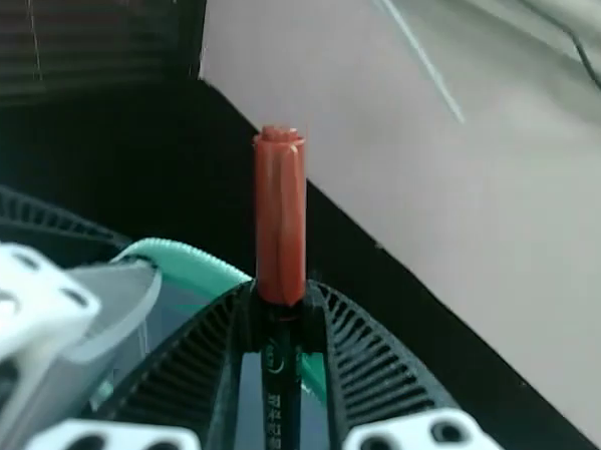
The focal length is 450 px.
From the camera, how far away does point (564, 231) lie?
1.023ft

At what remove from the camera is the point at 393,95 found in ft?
1.247

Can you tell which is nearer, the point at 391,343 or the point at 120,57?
the point at 391,343

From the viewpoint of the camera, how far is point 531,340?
0.360m

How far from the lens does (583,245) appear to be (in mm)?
305

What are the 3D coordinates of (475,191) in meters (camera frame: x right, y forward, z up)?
(0.138, 0.353, 0.026)

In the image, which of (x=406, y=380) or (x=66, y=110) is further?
(x=66, y=110)

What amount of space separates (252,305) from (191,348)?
2.6cm

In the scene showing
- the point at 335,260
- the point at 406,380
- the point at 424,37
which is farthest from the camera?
the point at 335,260

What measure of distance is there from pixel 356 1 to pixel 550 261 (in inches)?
10.09

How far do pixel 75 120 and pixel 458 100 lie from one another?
0.391 m

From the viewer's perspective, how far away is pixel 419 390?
91 mm

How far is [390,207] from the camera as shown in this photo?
0.425m

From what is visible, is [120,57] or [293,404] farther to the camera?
[120,57]

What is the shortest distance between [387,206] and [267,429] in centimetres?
31.7

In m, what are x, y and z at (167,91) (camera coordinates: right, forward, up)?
(-0.166, 0.571, 0.166)

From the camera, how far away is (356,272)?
426 millimetres

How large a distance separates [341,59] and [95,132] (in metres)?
0.269

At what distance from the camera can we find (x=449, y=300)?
0.408 meters

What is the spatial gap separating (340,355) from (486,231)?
292 mm

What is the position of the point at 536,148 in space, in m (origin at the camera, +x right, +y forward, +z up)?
(0.162, 0.306, 0.052)

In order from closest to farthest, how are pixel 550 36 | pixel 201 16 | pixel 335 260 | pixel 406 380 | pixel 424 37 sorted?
pixel 406 380, pixel 550 36, pixel 424 37, pixel 335 260, pixel 201 16

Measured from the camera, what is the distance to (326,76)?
433 mm
